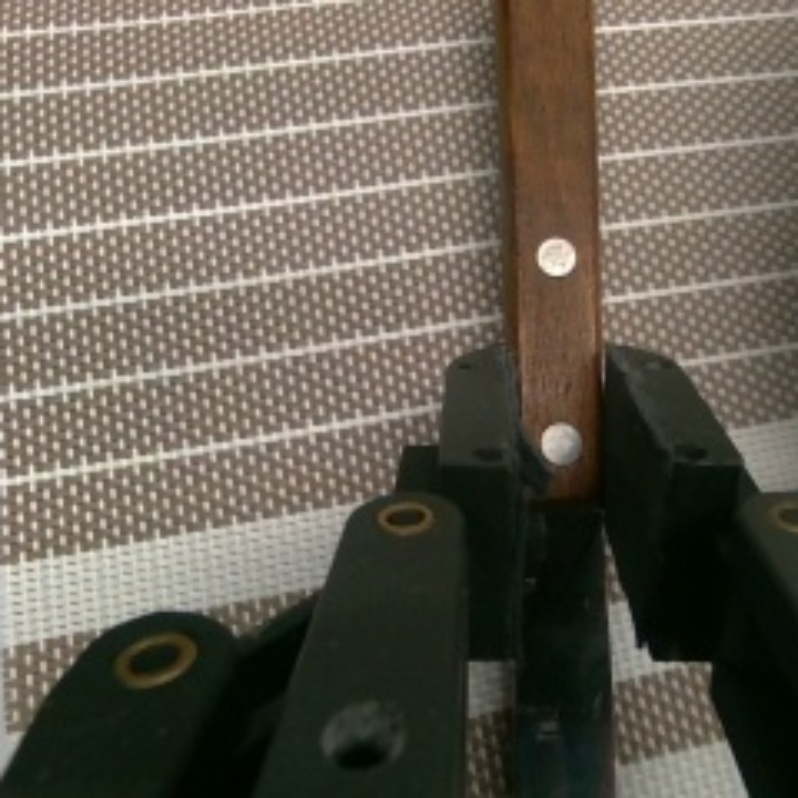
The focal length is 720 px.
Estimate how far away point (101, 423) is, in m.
0.110
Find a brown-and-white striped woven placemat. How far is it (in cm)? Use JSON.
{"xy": [237, 191], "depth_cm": 12.0}
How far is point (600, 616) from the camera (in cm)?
9.1
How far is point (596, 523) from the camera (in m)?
0.093
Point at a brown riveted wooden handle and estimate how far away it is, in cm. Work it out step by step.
Position in the image: (546, 307)
Opposite edges: (503, 251), (596, 249)
Span in the image = sqrt((596 - 503)**2 + (251 - 249)**2) = 93 px
True span ~ 1.3 cm
Distance from the camera = focal length * true span / span in the image = 720 * 1.3 / 93 = 10.1 cm
